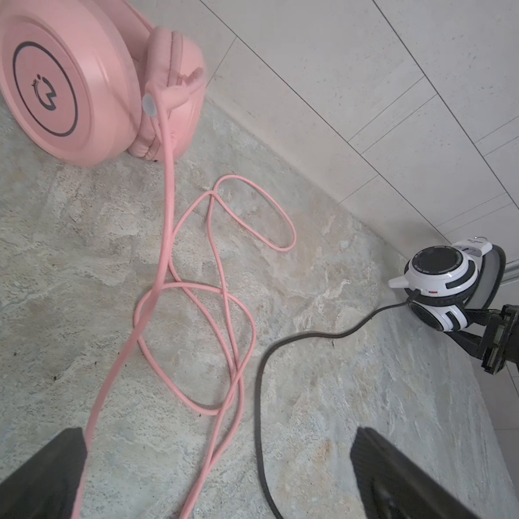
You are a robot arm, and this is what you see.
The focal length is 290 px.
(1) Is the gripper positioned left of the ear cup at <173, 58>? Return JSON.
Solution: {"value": false}
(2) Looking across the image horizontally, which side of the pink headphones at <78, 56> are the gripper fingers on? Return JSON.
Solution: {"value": "right"}
